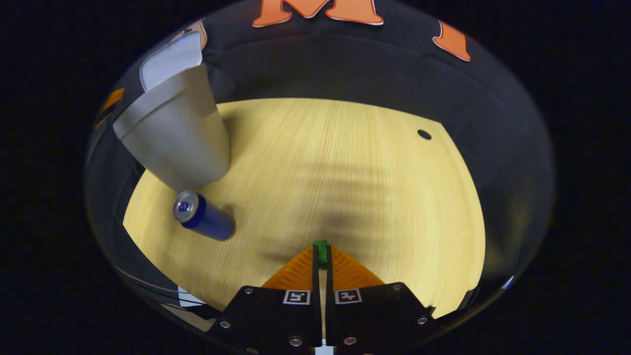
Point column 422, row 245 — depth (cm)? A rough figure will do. Roughly 22 cm
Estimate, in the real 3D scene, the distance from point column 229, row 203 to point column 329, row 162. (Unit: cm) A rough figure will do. Roughly 23 cm
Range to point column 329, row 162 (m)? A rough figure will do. Roughly 0.33 m
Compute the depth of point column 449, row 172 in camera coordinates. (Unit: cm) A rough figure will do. Roughly 30 cm
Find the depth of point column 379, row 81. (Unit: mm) Roughly 385 mm
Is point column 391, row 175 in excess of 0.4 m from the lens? No
